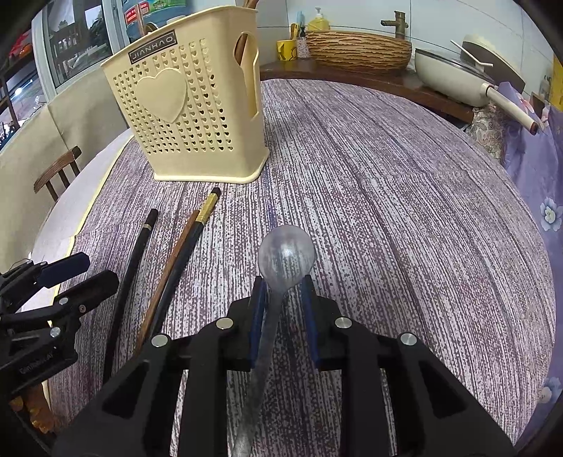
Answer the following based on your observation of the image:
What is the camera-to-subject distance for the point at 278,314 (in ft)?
0.393

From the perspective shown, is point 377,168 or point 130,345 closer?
point 130,345

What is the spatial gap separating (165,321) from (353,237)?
14.3 centimetres

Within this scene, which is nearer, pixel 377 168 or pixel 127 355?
pixel 127 355

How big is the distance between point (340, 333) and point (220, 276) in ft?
0.300

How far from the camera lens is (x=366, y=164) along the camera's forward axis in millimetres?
202

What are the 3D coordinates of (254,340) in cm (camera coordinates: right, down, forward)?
(-1.0, 4.3, 7.3)

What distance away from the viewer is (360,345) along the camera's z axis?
64mm

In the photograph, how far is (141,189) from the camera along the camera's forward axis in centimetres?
21.2

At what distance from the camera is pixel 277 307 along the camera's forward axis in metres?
0.122

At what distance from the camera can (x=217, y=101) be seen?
0.136 meters

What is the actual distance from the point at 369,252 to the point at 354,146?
0.140 metres

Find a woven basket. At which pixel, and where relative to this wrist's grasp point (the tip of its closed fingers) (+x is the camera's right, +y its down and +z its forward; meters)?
[359,49], offset (0.220, -0.545, 0.305)

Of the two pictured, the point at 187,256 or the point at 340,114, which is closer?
the point at 187,256

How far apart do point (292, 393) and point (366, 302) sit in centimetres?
6.8

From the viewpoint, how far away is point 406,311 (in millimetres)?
110

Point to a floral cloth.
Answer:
(542,176)

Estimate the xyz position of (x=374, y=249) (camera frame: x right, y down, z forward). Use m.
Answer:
(0.064, 0.015, 0.140)

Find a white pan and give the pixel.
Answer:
(454, 74)

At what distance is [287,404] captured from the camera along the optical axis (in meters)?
0.085

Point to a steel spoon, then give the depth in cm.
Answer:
[285, 257], 12.8 cm
